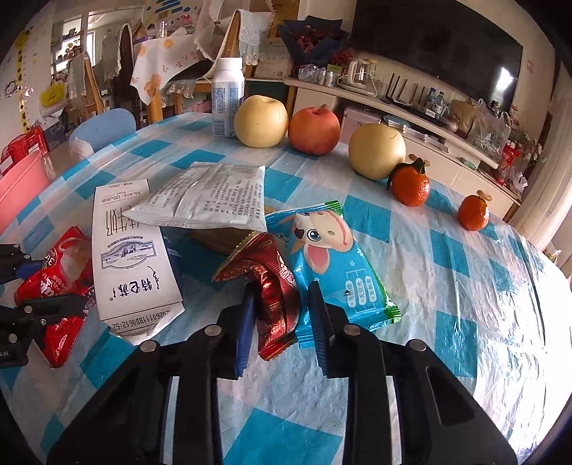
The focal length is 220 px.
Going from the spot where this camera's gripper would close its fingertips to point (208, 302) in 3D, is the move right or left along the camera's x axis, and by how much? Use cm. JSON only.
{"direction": "left", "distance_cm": 5.1}

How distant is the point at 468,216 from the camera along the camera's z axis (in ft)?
0.733

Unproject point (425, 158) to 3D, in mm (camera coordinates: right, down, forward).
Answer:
(839, -436, 1036)

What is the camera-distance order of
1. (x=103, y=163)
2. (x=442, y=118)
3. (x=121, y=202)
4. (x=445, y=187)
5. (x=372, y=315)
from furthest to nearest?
(x=442, y=118), (x=445, y=187), (x=103, y=163), (x=121, y=202), (x=372, y=315)

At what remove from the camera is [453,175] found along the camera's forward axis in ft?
3.281

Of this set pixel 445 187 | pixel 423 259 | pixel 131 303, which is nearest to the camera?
pixel 131 303

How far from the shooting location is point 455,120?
932mm

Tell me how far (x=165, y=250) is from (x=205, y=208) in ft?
0.123

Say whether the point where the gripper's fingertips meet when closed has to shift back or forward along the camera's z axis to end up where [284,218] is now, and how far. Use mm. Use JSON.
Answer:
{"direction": "forward", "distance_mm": 19}

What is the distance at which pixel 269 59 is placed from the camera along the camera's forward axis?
3.772ft

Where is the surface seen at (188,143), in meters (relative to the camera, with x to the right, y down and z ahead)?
(-0.149, -0.141, 0.304)

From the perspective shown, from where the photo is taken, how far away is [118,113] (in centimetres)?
49.5

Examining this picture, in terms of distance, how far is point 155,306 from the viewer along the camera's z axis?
3.94 inches

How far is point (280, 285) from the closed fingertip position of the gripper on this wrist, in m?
0.020

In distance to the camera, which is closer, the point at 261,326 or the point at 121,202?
the point at 261,326

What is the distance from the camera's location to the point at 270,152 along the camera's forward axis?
0.298 m

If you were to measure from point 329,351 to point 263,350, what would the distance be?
0.156 ft

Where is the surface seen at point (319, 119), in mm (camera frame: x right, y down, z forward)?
(50, -154, 267)

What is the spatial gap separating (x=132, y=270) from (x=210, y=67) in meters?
1.475

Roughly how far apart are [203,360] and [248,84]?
163.0 cm

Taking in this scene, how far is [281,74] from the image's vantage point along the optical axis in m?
1.177

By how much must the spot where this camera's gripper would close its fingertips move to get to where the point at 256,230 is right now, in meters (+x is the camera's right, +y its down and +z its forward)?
(-0.017, -0.038, 0.003)

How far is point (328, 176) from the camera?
0.268 metres

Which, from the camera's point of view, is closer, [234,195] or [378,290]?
[378,290]

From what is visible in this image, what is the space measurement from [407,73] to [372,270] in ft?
5.159

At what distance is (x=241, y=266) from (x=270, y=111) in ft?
0.762

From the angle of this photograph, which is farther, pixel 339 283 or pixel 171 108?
pixel 171 108
